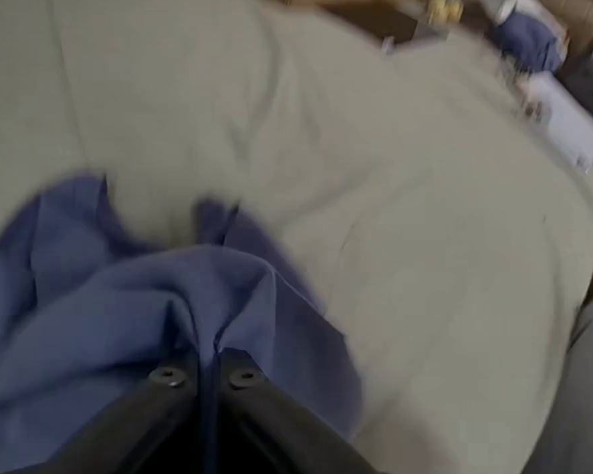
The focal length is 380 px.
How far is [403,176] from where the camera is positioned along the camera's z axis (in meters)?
0.385

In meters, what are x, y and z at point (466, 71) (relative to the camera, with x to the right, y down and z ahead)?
(0.324, -0.284, 0.612)

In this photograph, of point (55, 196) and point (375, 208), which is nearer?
point (55, 196)

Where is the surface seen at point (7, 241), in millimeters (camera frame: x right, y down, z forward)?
(-188, 9, 200)

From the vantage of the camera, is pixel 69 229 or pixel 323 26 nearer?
pixel 69 229

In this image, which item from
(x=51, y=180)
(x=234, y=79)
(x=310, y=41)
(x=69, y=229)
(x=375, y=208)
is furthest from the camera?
(x=310, y=41)

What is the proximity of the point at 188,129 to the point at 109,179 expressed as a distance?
0.312 feet

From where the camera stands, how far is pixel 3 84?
302 mm

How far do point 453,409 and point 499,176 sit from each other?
0.989 feet

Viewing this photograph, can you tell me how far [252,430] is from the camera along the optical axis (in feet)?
0.253

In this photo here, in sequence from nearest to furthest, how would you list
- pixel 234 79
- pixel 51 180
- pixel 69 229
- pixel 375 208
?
1. pixel 69 229
2. pixel 51 180
3. pixel 375 208
4. pixel 234 79

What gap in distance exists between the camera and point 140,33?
1.373 ft

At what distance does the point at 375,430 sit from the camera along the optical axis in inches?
9.32

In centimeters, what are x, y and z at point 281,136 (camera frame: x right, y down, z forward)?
(-1.4, -10.0, 36.8)

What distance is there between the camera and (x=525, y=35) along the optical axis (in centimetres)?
73.6

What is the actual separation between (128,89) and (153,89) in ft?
0.088

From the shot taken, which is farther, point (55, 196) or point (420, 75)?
point (420, 75)

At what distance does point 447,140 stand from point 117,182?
0.388 meters

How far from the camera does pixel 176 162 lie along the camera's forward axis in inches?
12.26

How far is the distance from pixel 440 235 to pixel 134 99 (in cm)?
33.2

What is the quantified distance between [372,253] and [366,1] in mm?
638

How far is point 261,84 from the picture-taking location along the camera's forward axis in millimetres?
412

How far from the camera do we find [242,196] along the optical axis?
31.1cm
